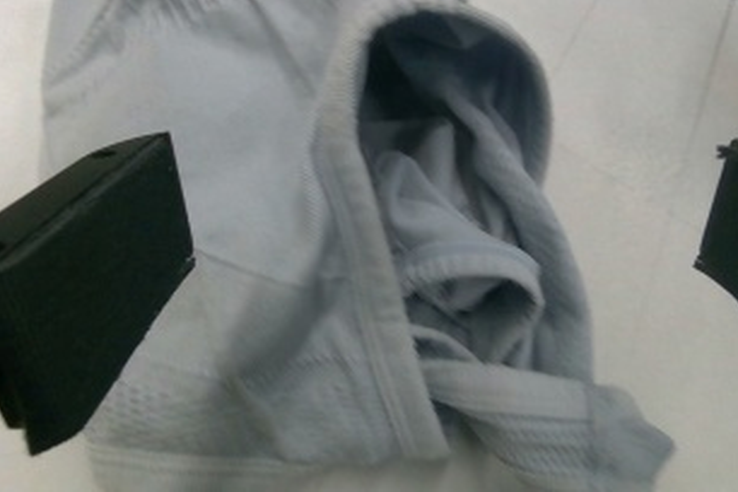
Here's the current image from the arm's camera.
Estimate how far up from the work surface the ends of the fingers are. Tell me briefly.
I'd estimate 12.2 cm.
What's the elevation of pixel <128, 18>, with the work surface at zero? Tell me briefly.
Its height is 5.2 cm.
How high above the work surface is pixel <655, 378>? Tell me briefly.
It's 0.0 cm up.
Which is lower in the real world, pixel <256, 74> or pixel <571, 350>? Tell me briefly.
It's pixel <571, 350>.
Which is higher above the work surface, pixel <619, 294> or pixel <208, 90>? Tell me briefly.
It's pixel <208, 90>.
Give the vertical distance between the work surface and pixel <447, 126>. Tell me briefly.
Its height is 4.4 cm.
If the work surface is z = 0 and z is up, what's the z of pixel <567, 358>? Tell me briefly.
Its height is 3.1 cm.
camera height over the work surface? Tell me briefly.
It's 20.9 cm up.
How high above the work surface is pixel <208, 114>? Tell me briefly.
It's 6.3 cm up.
